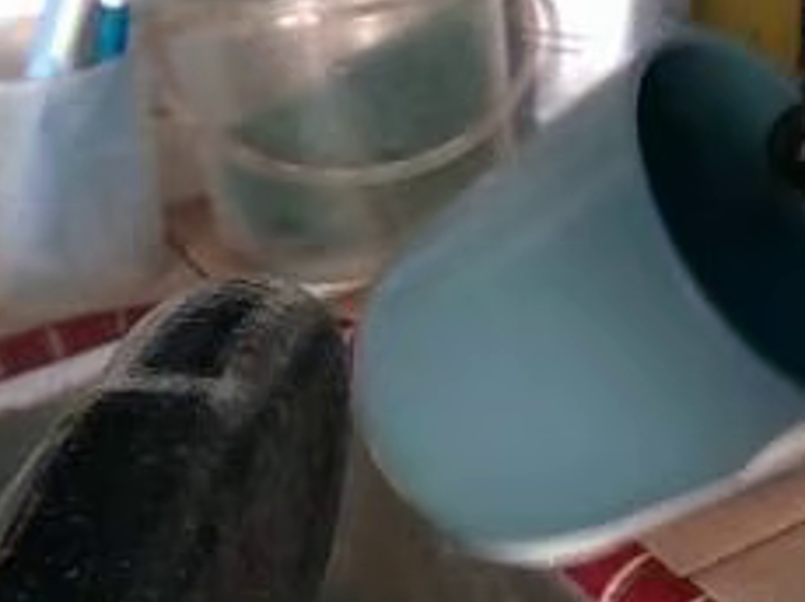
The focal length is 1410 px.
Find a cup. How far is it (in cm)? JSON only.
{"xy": [43, 166], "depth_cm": 42.0}
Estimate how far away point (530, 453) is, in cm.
24.6
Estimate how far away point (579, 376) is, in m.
0.239
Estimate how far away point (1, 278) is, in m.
0.432
